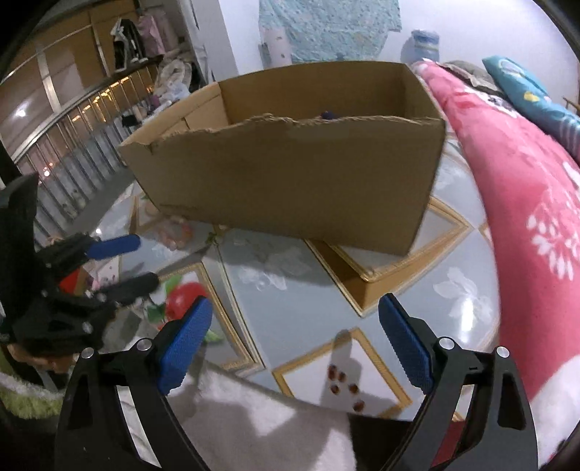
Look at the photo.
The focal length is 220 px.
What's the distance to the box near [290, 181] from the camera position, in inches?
6
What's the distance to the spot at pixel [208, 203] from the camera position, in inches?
8
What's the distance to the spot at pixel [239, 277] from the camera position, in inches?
7
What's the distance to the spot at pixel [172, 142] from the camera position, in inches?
6
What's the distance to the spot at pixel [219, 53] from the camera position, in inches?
54
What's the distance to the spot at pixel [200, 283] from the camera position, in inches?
7
